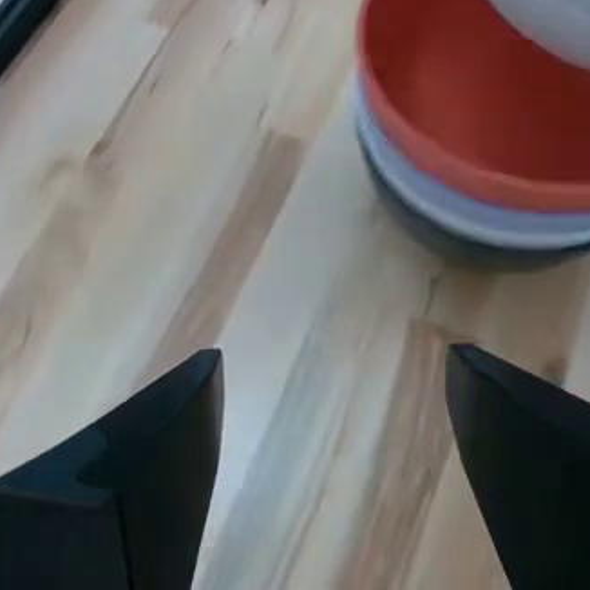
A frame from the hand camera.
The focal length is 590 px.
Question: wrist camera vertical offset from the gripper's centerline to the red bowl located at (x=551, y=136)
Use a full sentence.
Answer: Viewed through the wrist-mounted camera, the red bowl located at (x=551, y=136) is displaced vertically from the gripper's boresight by 0.018 m up.

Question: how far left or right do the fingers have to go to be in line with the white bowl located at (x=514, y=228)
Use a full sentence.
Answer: The sideways correction needed to align the end effector with the white bowl located at (x=514, y=228) is 0.087 m right.

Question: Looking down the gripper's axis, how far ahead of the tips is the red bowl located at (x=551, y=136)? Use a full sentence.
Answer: Projected onto the approach axis, the distance from the fingertips to the red bowl located at (x=551, y=136) comes to 0.205 m.

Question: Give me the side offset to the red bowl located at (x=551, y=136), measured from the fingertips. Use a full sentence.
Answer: To line the gripper up with the red bowl located at (x=551, y=136), it needs to move 0.128 m right.

